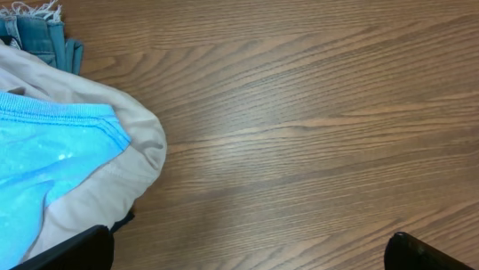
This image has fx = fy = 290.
Q1. Shift needed to aim at the beige garment seen at (4, 69), excluding any forward motion?
A1. Adjust 21.0 centimetres to the left and 1.9 centimetres up.

Q2. Sideways adjustment for the blue cloth seen at (42, 143)?
A2. From here, 17.6 centimetres to the left.

Q3. How far past the fingertips, in the pointing direction, is the blue cloth seen at (42, 143)?
A3. Around 14.4 centimetres to go.

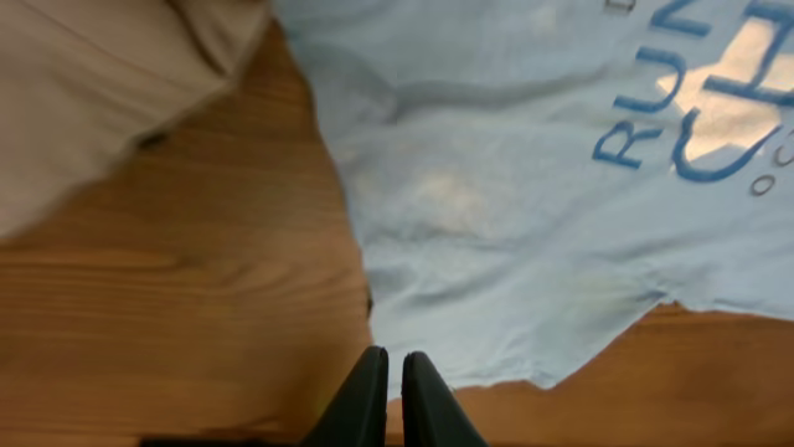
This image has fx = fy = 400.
Q4. Shift needed to aim at the cloth seen at (558, 135), excluding any forward motion?
A4. Adjust 8.7 centimetres to the right and 2.0 centimetres up.

Q5. How far past the fingertips, in the pointing direction, is the cloth seen at (558, 135)?
A5. Around 14.4 centimetres to go.

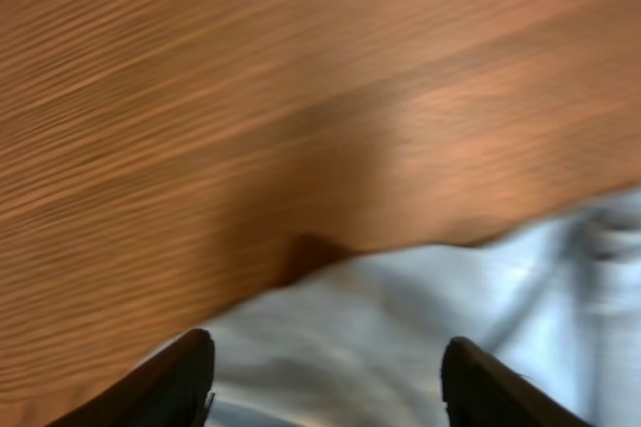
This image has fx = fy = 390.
Q6. How far past the fingertips, in the pointing direction, is the cloth seen at (576, 297)?
A6. Around 6.1 centimetres to go.

